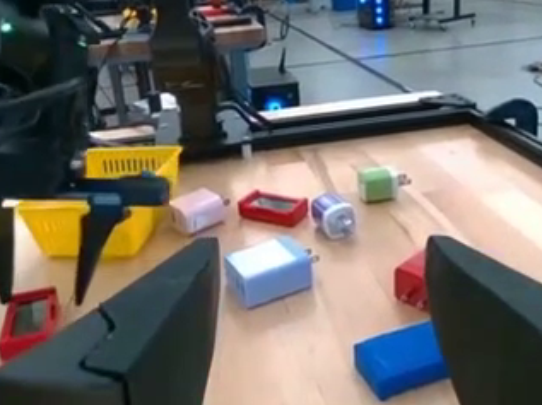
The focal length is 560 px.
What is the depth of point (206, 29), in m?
0.669
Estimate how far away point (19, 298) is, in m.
0.422
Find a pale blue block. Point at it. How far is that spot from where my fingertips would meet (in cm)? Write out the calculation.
Where the fingertips would meet: pixel (330, 261), depth ≈ 10.9 cm
Pale blue block: pixel (269, 267), depth ≈ 41.2 cm
Ahead = object depth - fingertip depth = 41.2 - 10.9 = 30.3 cm
Right of the fingertips ≈ -1.6 cm
Down from the fingertips ≈ 5.6 cm
Distance = sqrt(ahead^2 + right^2 + down^2) = sqrt(30.3^2 + (-1.6)^2 + 5.6^2) = 30.9 cm
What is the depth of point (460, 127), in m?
0.753
